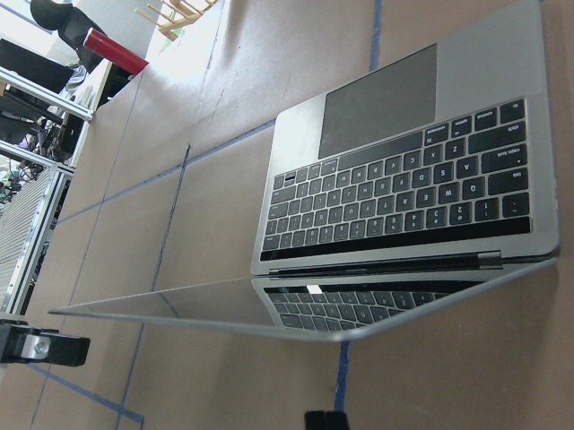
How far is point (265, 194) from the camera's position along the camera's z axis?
501 mm

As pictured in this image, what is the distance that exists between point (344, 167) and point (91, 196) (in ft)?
3.018

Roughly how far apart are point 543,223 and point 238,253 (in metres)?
0.342

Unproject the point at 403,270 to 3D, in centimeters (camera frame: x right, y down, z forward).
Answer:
(9.1, 4.5, 32.8)

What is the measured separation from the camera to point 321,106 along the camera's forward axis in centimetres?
47.9

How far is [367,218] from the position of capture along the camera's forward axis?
372 mm

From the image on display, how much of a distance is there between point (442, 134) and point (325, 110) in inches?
6.46

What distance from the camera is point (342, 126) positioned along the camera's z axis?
440 millimetres

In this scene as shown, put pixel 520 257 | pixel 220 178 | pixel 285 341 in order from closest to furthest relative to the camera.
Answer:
pixel 520 257, pixel 285 341, pixel 220 178

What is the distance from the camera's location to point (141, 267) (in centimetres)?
71.9

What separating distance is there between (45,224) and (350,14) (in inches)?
71.83

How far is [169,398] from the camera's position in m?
0.518

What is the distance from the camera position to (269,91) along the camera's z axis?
0.599 m

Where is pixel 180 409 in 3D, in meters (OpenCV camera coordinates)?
(-0.128, 0.234, 0.494)

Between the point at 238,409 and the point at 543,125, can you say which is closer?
the point at 543,125

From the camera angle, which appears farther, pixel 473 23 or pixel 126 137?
pixel 126 137

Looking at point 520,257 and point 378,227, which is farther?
point 378,227

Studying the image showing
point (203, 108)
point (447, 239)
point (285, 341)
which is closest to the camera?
point (447, 239)

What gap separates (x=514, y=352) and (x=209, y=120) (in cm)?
59.3

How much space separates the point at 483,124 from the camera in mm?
318

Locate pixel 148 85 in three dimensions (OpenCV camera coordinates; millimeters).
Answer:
(-361, -332, 1073)

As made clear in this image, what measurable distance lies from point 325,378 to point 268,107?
375 millimetres

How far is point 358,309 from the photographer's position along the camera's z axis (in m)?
0.172
